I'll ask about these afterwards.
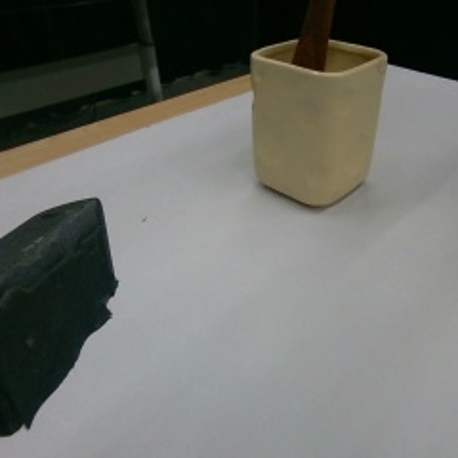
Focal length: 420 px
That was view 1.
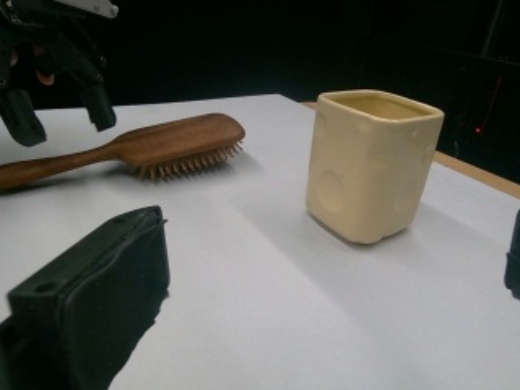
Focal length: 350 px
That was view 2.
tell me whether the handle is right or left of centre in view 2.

left

